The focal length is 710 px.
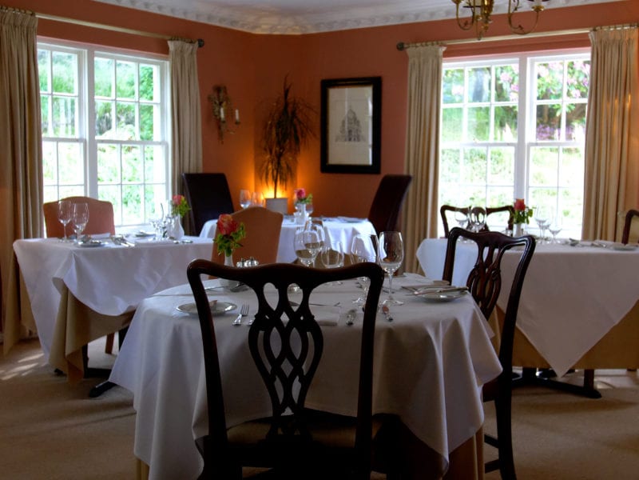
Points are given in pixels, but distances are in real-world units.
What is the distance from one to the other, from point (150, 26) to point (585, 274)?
4461 mm

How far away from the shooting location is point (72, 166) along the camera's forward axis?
6117 millimetres

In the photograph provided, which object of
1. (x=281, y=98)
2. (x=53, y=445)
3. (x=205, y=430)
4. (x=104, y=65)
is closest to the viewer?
(x=205, y=430)

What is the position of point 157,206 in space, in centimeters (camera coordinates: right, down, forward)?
(-155, -33, 681)

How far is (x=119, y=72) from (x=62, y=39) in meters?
0.66

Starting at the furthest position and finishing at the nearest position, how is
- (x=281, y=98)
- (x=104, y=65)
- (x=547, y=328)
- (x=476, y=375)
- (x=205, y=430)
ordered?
(x=281, y=98)
(x=104, y=65)
(x=547, y=328)
(x=476, y=375)
(x=205, y=430)

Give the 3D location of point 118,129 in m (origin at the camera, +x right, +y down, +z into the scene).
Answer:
(-1.82, -1.00, 6.45)

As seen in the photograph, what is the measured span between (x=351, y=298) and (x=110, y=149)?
4382 mm

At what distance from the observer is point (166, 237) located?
176 inches

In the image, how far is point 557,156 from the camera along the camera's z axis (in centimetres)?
655

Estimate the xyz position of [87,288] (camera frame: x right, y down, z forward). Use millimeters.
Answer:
(-1277, 266, 3914)

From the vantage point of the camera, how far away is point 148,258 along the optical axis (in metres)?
4.15

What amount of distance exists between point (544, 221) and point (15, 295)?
340 centimetres

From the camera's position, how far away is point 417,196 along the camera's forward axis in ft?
22.6

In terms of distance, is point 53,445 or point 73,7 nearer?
point 53,445

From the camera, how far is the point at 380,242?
249 cm

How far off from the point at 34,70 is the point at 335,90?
3.05 meters

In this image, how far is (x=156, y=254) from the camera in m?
4.18

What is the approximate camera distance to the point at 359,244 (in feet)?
8.18

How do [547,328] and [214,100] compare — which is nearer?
[547,328]

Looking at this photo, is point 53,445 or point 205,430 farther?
point 53,445

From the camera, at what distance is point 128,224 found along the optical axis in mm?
6539

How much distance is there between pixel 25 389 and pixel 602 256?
3442 mm
